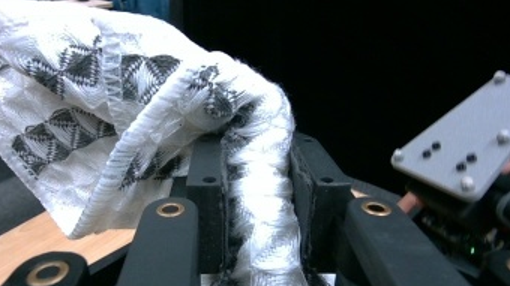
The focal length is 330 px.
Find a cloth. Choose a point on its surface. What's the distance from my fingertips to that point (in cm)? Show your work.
Where the fingertips would meet: pixel (245, 153), depth ≈ 10.8 cm
Cloth: pixel (92, 92), depth ≈ 9.6 cm
Ahead = object depth - fingertip depth = 9.6 - 10.8 = -1.2 cm
Right of the fingertips ≈ -4.6 cm
Down from the fingertips ≈ -1.8 cm
Straight-line distance = √(ahead² + right² + down²) = √((-1.2)² + (-4.6)² + (-1.8)²) = 5.1 cm
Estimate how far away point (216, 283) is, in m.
0.08
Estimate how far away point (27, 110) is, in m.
0.10
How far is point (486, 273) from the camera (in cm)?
6.2
